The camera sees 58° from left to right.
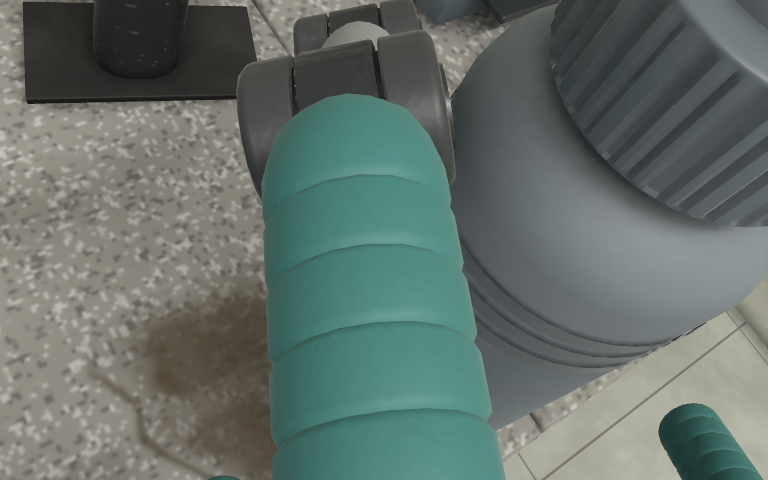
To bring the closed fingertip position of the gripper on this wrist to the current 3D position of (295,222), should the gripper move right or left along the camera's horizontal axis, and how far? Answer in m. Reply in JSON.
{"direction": "left", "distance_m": 0.018}

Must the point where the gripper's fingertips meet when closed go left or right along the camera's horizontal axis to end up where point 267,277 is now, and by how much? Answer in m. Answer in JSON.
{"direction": "left", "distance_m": 0.020}

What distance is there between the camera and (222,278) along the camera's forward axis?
0.293m

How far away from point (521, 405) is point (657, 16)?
0.353 ft

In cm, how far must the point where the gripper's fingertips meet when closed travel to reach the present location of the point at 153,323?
14.5

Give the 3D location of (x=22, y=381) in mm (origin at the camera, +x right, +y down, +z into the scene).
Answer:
(-132, 52, 255)

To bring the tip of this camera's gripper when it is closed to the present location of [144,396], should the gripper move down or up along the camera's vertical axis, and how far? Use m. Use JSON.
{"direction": "down", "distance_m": 0.032}

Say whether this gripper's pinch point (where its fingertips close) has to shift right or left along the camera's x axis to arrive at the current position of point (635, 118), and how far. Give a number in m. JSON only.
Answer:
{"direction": "right", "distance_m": 0.024}

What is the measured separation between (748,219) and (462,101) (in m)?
0.052

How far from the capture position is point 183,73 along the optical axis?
329 millimetres

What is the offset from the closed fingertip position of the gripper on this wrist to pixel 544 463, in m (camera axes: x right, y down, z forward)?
(0.269, 0.364, 1.049)

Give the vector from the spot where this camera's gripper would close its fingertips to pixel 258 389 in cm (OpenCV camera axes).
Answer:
(-6.1, 3.2, 10.2)

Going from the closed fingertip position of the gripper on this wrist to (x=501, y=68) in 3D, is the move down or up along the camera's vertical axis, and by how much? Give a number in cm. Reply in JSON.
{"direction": "up", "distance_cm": 5.7}

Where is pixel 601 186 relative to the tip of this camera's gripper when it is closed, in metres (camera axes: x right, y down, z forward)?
(0.023, -0.035, -0.063)

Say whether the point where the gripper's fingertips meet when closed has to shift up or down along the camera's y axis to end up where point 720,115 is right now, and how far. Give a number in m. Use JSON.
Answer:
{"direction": "up", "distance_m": 0.043}

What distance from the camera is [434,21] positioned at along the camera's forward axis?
0.387 m

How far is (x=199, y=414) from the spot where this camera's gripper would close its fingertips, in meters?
0.129

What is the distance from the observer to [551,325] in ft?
0.417

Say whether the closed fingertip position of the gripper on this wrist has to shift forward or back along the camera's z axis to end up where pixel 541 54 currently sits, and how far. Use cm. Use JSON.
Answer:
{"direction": "back", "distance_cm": 5.2}
